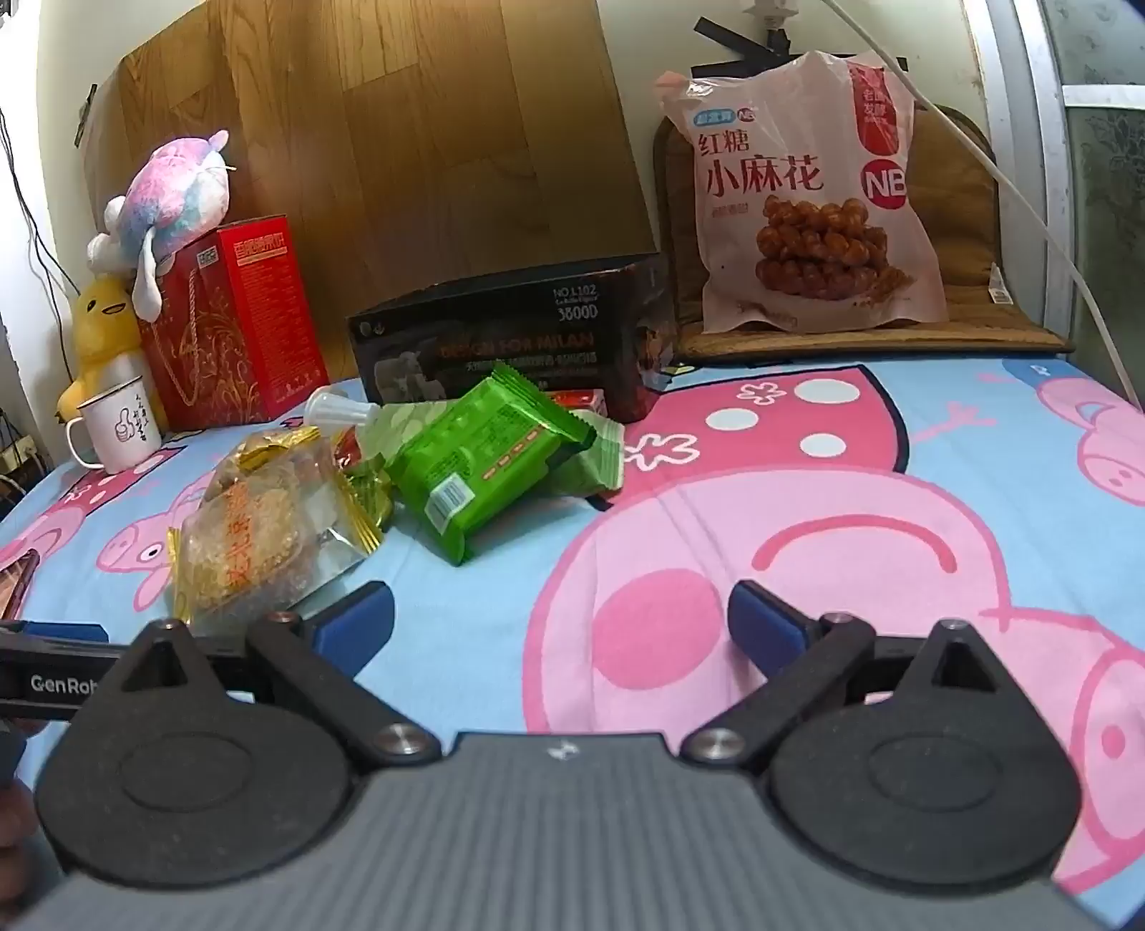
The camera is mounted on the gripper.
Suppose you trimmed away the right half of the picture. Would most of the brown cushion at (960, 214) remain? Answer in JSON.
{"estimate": "no"}
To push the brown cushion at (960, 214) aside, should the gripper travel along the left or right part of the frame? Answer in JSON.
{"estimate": "right"}
